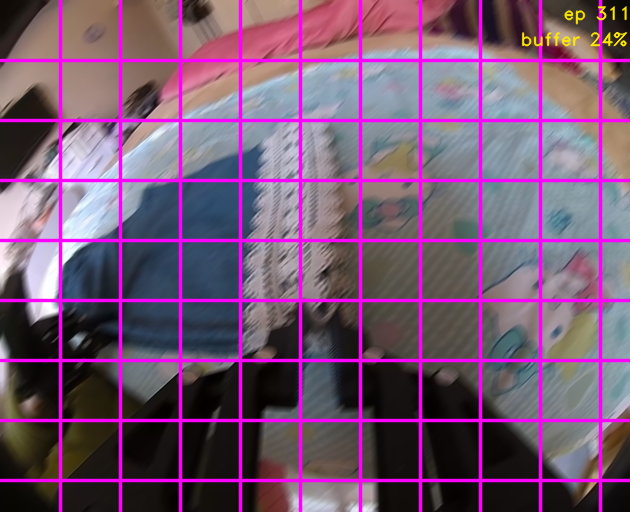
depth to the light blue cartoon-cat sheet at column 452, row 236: 132 mm
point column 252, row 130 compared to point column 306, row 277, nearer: point column 306, row 277
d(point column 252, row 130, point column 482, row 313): 344 mm
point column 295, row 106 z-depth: 311 mm
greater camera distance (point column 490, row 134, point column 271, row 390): point column 490, row 134
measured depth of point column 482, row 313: 102 mm
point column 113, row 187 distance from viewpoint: 491 mm
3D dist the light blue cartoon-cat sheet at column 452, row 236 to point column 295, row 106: 293 mm
